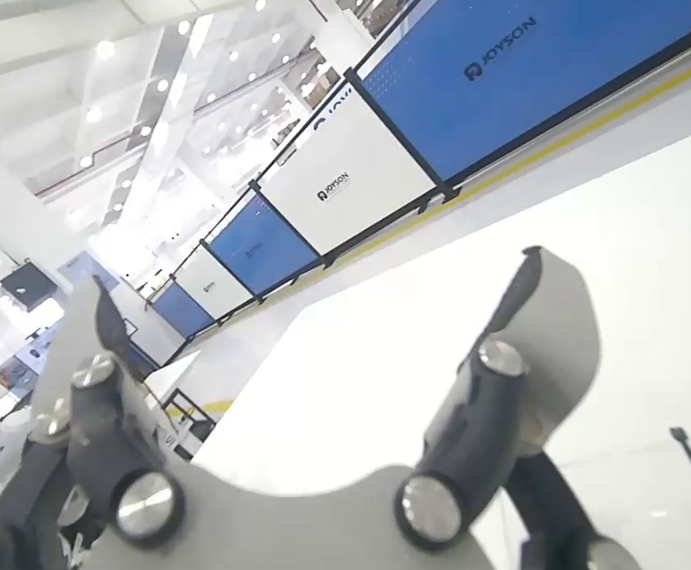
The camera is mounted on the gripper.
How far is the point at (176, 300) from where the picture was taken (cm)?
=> The point at (176, 300) sits about 451.0 cm away.
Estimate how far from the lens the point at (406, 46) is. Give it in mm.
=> It's roughly 2038 mm from the lens.
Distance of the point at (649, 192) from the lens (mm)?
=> Its depth is about 365 mm.
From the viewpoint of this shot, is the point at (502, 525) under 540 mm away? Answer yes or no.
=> yes
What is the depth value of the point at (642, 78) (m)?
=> It's roughly 1.819 m from the lens.
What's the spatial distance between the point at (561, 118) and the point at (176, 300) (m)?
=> 4.305 m
